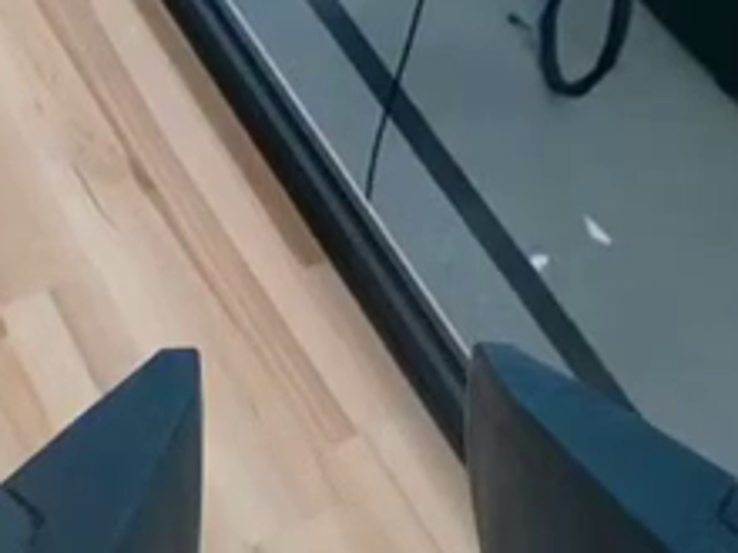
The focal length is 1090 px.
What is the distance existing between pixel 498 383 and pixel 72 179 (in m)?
0.388

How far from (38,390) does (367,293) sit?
0.159 meters

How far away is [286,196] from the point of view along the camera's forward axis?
512mm

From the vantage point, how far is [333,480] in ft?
1.453

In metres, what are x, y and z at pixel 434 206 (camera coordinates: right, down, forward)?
(0.104, -0.120, 1.853)

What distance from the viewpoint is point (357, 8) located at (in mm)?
2048

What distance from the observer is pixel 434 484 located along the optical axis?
1.530 ft

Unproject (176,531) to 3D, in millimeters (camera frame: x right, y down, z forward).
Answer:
(-15, 19, 83)

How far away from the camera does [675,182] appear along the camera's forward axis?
86.99 inches

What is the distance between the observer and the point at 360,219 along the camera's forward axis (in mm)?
506

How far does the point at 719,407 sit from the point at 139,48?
62.73 inches

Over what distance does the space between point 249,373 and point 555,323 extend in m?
1.431

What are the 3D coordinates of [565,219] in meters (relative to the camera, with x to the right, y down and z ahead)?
(0.341, -0.104, 1.989)

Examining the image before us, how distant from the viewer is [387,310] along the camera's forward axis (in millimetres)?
492

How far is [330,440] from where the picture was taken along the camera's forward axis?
452mm

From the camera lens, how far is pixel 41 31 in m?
0.494

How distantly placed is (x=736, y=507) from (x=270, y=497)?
36.1cm
